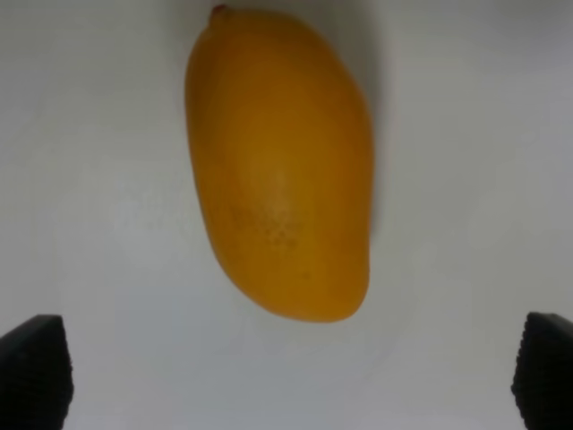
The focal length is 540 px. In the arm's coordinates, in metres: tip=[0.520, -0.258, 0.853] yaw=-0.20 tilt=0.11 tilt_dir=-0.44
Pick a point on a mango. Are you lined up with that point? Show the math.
Mango: pixel (279, 161)
Where the gripper would land: (278, 236)
Offset right in the picture ≈ 0.001 m
Offset up in the picture ≈ 0.026 m
Picture right, in the arm's axes = (cos(yaw), sin(yaw)) = (cos(-0.20), sin(-0.20)) = (0.980, -0.199)
Picture up, in the arm's axes = (-sin(yaw), cos(yaw)) = (0.199, 0.980)
Move = offset right * picture right + offset up * picture up = 0.001 * (0.980, -0.199) + 0.026 * (0.199, 0.980) = (0.006, 0.025) m
Goal = tip + move = (0.520, -0.258) + (0.006, 0.025) = (0.526, -0.233) m
Distance to move = sqrt(0.006^2 + 0.025^2) = 0.026 m
Lined up (within 0.02 m)? 0.026 >= 0.02, so no
